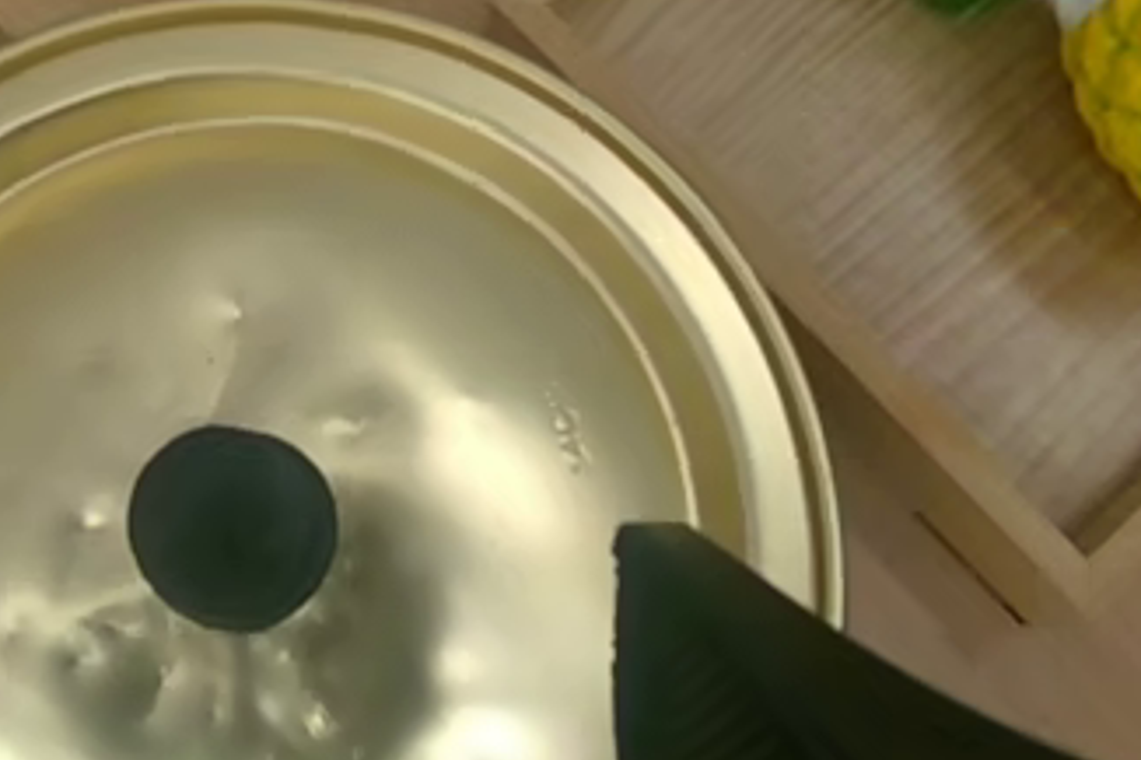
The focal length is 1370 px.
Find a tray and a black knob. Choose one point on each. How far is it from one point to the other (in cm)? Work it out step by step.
Tray: pixel (1065, 376), depth ≈ 26.8 cm
Black knob: pixel (232, 516), depth ≈ 16.5 cm
Gap in the image plane ≈ 15.3 cm
Depth gap = 26.8 − 16.5 = 10.3 cm
Distance = √(gap in the image plane² + depth gap²) = √(15.3² + 10.3²) = 18.4 cm
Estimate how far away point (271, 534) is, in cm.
16.6
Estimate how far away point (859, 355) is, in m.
0.253
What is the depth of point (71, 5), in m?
0.293
